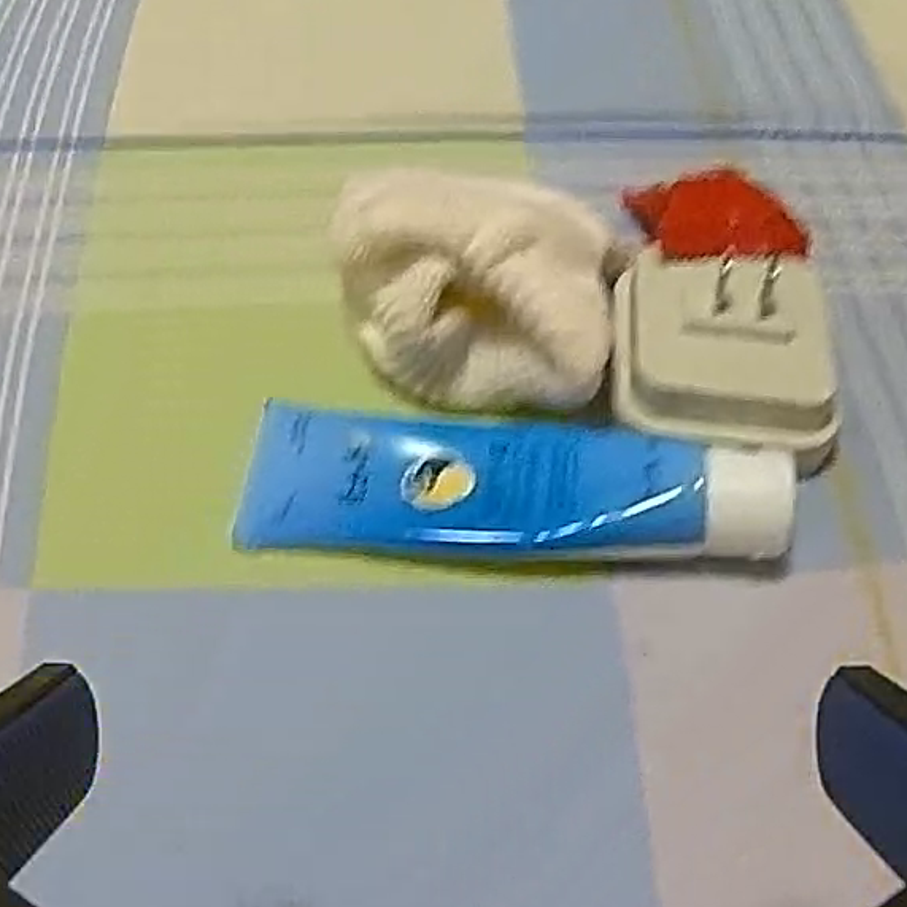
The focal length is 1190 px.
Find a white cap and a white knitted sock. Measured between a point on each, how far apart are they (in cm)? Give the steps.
White cap: pixel (750, 488), depth: about 28.3 cm
White knitted sock: pixel (477, 288), depth: about 30.0 cm
Offset in the image plane: about 8.3 cm
Depth offset = 30.0 - 28.3 = 1.7 cm
Distance = sqrt(offset in the image plane^2 + depth offset^2) = sqrt(8.3^2 + 1.7^2) = 8.5 cm
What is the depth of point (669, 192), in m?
0.370
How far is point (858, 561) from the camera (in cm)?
30.3
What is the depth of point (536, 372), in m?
0.305
